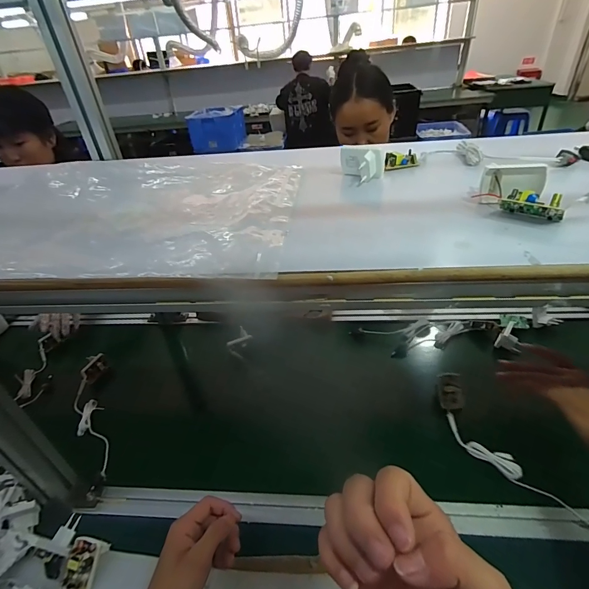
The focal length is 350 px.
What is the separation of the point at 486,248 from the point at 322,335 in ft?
1.74

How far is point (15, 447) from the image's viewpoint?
48.3 cm

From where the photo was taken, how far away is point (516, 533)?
1.562 feet

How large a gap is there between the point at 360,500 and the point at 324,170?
1.409ft

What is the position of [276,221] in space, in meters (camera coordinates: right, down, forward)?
(-0.019, -0.079, 0.384)

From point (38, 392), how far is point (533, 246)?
0.92 m

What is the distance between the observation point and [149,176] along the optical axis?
0.53 m

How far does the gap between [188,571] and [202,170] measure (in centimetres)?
50.6

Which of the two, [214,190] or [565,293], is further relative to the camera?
[214,190]

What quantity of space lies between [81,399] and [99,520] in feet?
0.91

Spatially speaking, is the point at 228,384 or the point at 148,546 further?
the point at 228,384

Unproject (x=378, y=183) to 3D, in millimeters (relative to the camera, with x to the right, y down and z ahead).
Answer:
(112, -147, 469)

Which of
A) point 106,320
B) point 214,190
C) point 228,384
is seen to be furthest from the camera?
point 106,320

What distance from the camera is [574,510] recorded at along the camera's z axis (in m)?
0.49

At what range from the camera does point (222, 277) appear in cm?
31.1

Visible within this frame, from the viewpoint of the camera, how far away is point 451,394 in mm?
633

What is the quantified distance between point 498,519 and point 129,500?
21.76 inches

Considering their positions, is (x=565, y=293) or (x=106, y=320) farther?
(x=106, y=320)

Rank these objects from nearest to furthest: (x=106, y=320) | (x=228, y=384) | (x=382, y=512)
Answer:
1. (x=382, y=512)
2. (x=228, y=384)
3. (x=106, y=320)

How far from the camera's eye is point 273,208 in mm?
403

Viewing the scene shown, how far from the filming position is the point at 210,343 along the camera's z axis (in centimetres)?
90.2

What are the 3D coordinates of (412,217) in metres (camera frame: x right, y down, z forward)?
(0.130, -0.085, 0.391)

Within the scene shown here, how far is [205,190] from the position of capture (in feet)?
1.59
